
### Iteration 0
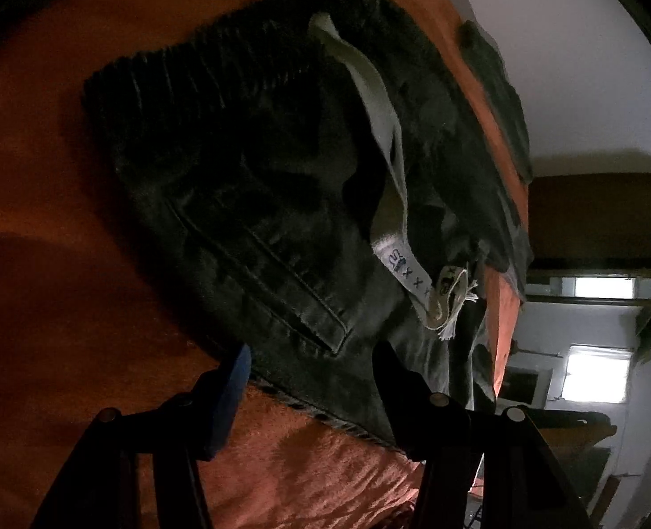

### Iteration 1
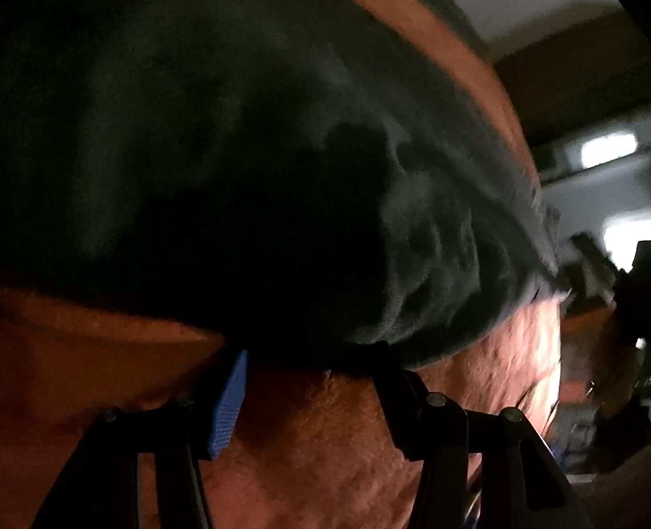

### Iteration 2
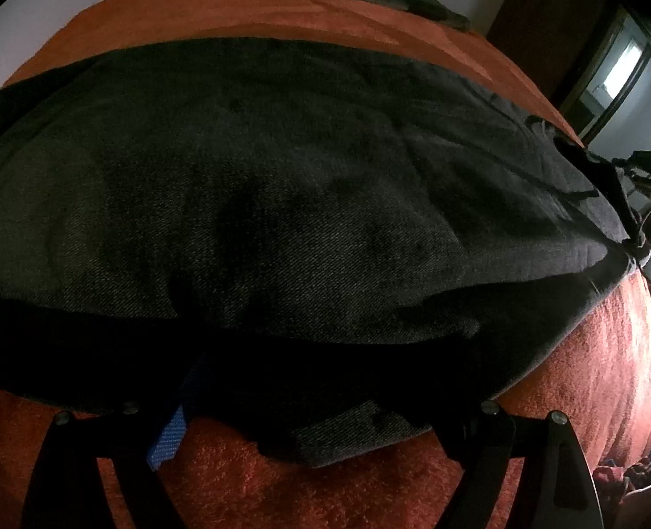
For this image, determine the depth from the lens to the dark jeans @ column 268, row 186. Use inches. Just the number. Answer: 3.8
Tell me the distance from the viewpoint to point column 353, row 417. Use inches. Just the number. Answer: 3.3
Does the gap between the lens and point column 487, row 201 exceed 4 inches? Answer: Yep.
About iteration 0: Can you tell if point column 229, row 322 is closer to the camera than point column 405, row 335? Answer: Yep.
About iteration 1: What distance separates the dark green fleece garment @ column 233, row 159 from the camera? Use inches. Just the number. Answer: 3.8
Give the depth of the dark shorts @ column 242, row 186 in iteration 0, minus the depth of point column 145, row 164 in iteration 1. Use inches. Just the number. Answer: 1.9
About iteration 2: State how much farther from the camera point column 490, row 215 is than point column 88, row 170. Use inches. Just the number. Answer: 1.8
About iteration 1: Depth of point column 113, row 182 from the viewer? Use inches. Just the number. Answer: 3.0
